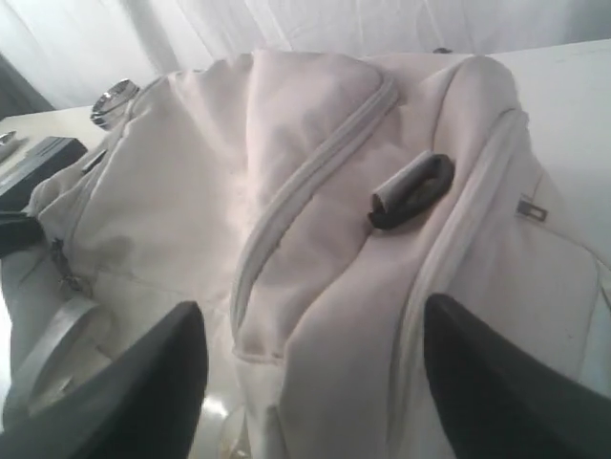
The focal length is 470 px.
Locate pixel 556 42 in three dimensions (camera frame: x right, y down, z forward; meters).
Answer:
(0.365, -0.242, 0.689)

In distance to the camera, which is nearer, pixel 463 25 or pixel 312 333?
pixel 312 333

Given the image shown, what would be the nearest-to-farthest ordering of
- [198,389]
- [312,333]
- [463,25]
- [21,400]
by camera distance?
1. [198,389]
2. [312,333]
3. [21,400]
4. [463,25]

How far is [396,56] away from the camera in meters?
0.34

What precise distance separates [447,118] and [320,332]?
0.471 feet

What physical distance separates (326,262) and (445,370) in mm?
114

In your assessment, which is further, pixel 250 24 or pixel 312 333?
pixel 250 24

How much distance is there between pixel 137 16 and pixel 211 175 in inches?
41.22

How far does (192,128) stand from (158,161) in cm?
4.1

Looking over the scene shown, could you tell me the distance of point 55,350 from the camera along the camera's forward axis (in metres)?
0.38

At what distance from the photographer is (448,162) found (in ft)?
0.75

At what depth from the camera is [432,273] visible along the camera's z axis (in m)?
0.18

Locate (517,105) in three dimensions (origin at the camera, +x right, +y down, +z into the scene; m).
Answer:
(0.119, -0.058, 0.263)

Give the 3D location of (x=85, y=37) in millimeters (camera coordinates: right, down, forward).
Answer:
(-705, -553, 1529)

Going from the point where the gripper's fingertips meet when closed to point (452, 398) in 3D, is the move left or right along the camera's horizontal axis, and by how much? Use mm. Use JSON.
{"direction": "right", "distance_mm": 30}

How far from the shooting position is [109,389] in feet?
0.26

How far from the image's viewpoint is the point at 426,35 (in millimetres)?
798

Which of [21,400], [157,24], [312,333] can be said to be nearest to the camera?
[312,333]

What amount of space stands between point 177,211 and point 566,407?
379 millimetres

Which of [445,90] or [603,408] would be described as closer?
[603,408]

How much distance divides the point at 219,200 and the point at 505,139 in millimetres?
247

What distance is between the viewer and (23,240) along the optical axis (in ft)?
1.39

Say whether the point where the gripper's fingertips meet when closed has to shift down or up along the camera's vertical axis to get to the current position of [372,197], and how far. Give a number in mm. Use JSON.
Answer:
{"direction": "up", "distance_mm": 40}

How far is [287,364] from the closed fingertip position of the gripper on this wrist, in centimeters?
5.8

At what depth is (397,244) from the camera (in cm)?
20.9

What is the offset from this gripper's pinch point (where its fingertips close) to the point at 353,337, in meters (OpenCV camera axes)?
(0.017, 0.014, 0.056)

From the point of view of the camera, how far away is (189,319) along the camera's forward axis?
0.349 feet
